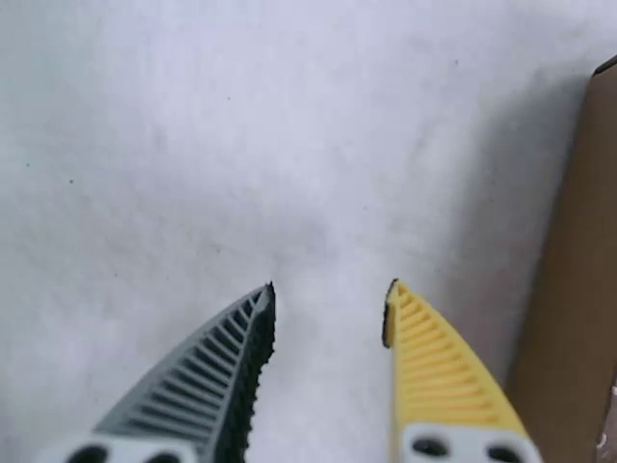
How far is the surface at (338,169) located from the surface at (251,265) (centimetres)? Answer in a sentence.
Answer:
Between the surface at (338,169) and the surface at (251,265), the distance is 5 cm.
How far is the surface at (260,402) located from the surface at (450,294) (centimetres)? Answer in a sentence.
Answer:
Between the surface at (260,402) and the surface at (450,294), the distance is 8 cm.
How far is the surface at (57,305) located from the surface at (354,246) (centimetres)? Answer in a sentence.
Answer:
Between the surface at (57,305) and the surface at (354,246), the distance is 11 cm.
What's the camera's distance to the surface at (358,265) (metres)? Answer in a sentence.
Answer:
Along the camera's viewing axis, the surface at (358,265) is 0.15 m out.
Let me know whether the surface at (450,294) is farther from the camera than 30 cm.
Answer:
No.
